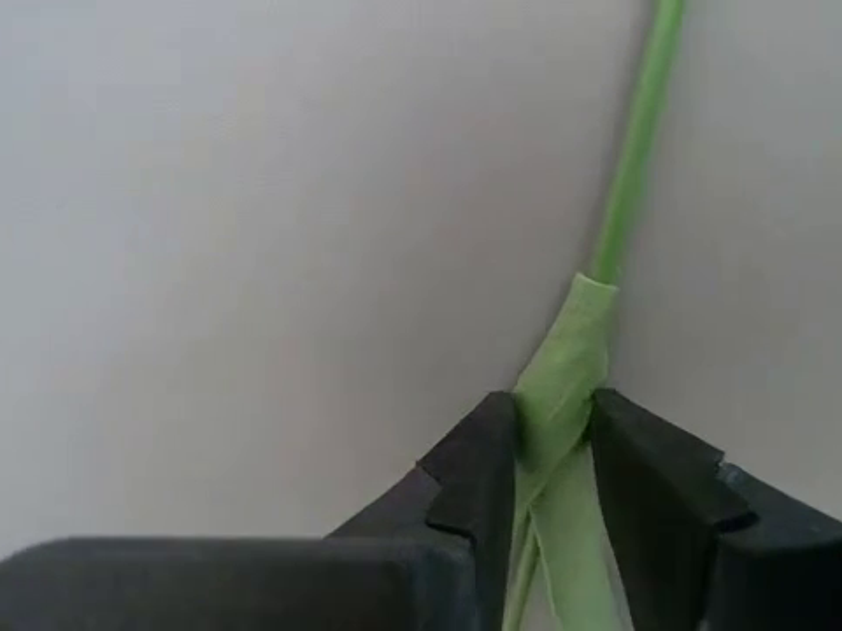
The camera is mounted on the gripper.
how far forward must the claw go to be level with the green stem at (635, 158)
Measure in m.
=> Still 0.006 m.
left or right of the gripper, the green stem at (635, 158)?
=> The green stem at (635, 158)? right.
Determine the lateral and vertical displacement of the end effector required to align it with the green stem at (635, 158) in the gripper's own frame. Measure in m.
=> It's 0.015 m to the right and 0.048 m up in the gripper's frame.
